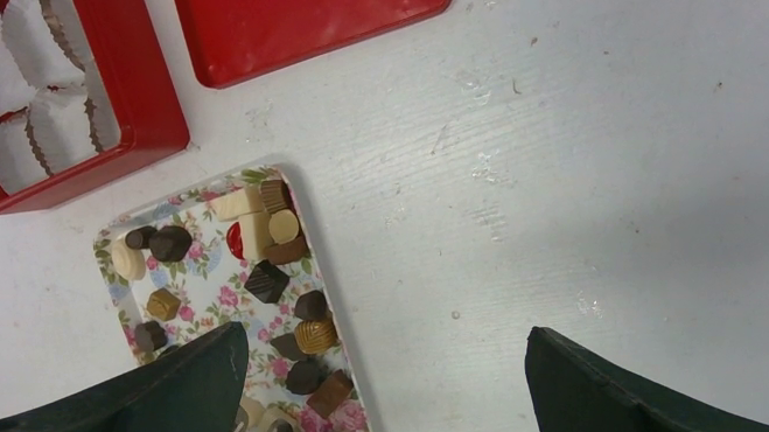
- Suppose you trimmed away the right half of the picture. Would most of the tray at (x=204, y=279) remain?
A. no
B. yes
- B.
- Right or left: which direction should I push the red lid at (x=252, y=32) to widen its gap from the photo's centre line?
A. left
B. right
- A.
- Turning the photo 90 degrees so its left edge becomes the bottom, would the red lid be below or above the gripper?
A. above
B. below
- B.
